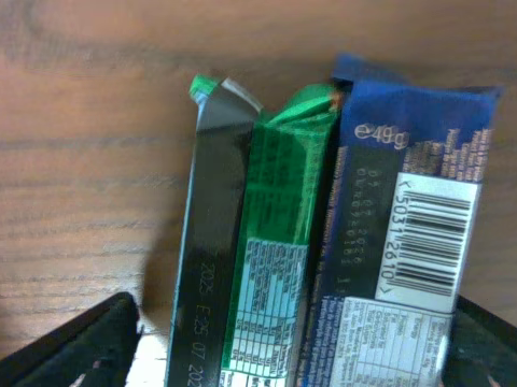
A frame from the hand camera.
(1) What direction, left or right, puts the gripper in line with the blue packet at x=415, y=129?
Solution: Right
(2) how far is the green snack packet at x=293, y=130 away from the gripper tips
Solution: About 5.3cm
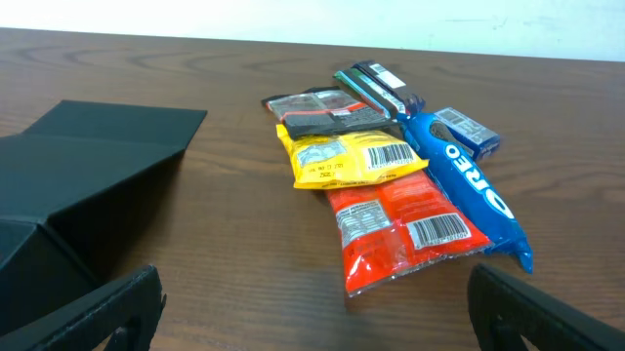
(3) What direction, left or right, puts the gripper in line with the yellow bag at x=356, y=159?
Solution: Right
